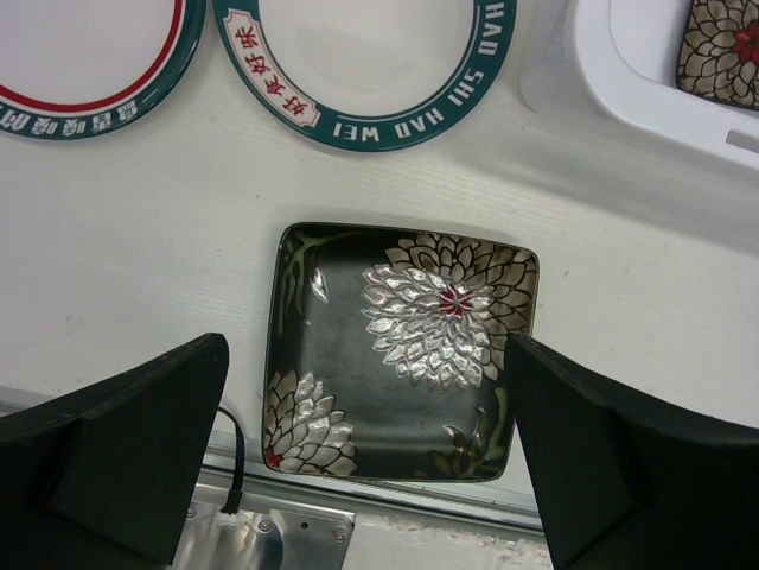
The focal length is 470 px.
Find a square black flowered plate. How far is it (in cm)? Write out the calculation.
Position in the image: (391, 323)
Endpoints: (387, 478), (410, 230)
Size in pixels = √((410 − 387)² + (478 − 230)²) = 249 px
True size ≈ 19.1 cm
Distance = focal length × true size / size in pixels = 470 × 19.1 / 249 = 36.1 cm
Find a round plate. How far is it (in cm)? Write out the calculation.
Position in the image: (375, 76)
Endpoints: (241, 76), (495, 76)
Size in pixels = 495 − 241 = 254 px
True size ≈ 16.9 cm
Distance = focal length × true size / size in pixels = 470 × 16.9 / 254 = 31.3 cm
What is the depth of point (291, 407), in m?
0.343
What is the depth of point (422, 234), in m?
0.325
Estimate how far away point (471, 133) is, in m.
0.339
